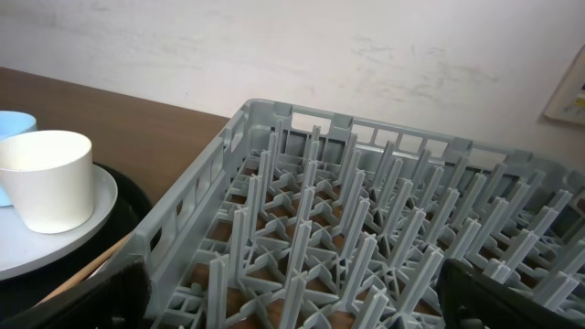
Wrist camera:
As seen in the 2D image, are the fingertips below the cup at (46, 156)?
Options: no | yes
yes

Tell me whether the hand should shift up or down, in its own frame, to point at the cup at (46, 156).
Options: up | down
down

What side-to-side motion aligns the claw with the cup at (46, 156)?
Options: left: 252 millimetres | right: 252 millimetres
left: 252 millimetres

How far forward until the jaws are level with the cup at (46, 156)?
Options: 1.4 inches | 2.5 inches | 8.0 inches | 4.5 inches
8.0 inches

